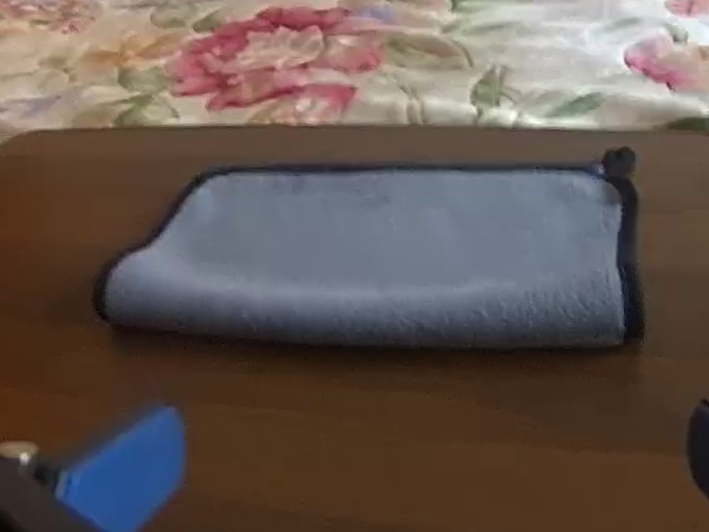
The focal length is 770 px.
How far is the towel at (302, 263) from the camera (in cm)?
42.3
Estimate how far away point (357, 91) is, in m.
0.694
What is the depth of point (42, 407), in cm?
34.7
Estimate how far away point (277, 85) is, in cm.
73.1
